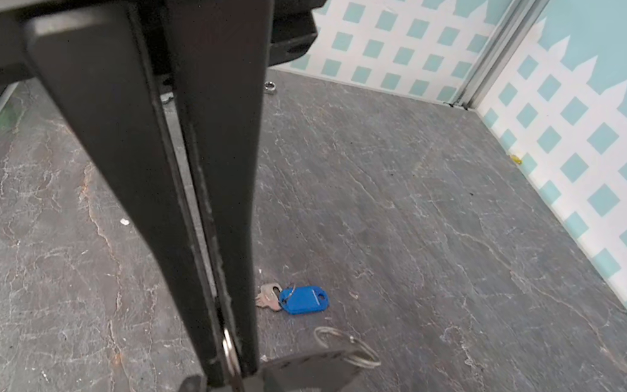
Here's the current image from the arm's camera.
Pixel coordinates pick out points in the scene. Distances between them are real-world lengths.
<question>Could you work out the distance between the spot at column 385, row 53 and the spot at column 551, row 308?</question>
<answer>46.2 centimeters</answer>
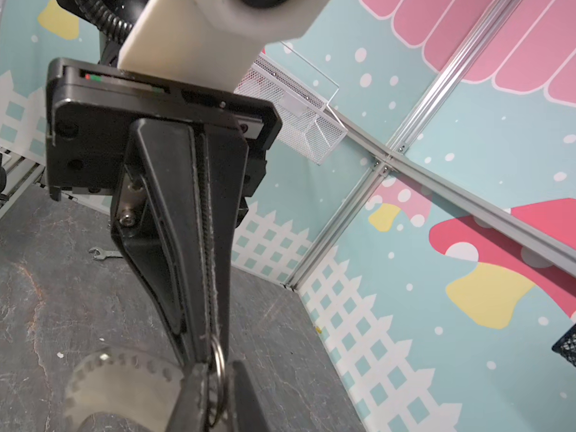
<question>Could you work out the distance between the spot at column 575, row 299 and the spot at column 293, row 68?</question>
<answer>58.9 centimeters</answer>
